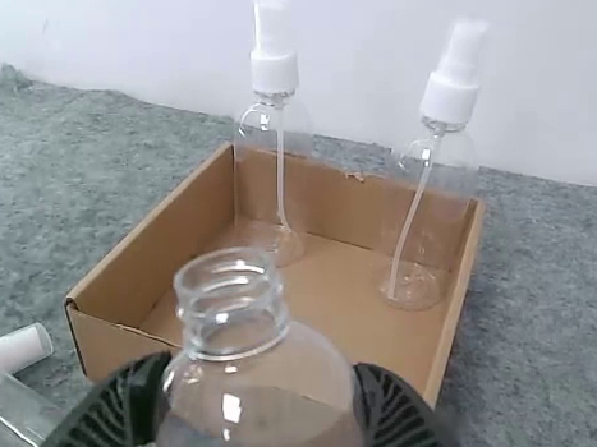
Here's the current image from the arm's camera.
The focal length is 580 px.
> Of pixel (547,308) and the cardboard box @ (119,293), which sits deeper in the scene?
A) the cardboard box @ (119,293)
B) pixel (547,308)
B)
